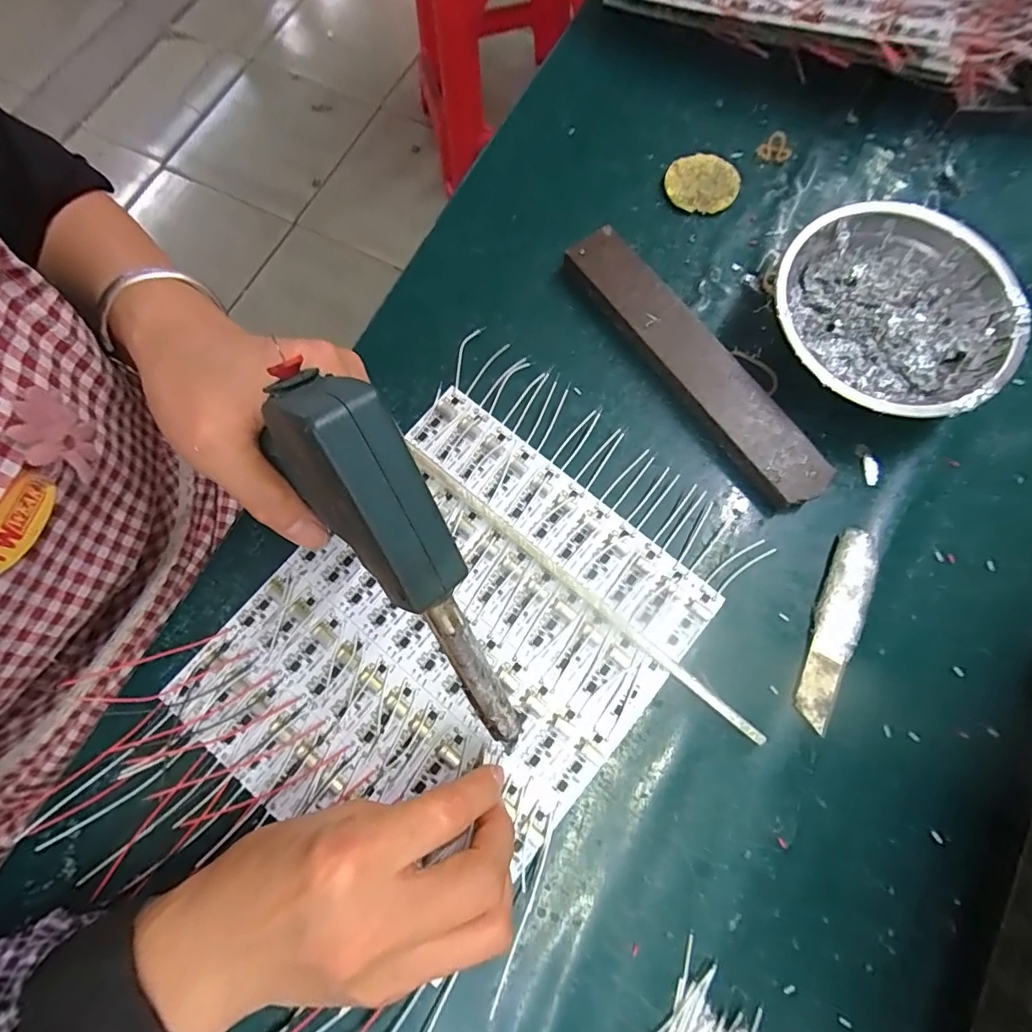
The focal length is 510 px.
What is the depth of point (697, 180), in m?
0.33
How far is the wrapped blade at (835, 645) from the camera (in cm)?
26.2
